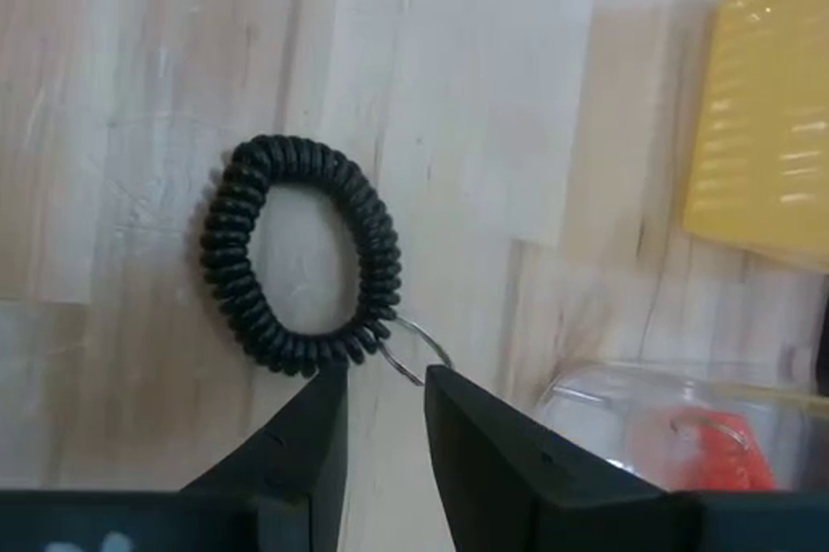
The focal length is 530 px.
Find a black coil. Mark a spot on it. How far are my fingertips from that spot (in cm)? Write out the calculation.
Where the fingertips would meet: pixel (389, 380), depth ≈ 10.9 cm
Black coil: pixel (272, 160), depth ≈ 10.7 cm
Ahead = object depth - fingertip depth = 10.7 - 10.9 = -0.2 cm
Right of the fingertips ≈ -2.4 cm
Down from the fingertips ≈ -4.5 cm
Distance = √(ahead² + right² + down²) = √((-0.2)² + (-2.4)² + (-4.5)²) = 5.1 cm
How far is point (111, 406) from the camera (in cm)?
10.2
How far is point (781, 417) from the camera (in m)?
0.263
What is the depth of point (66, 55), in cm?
9.2
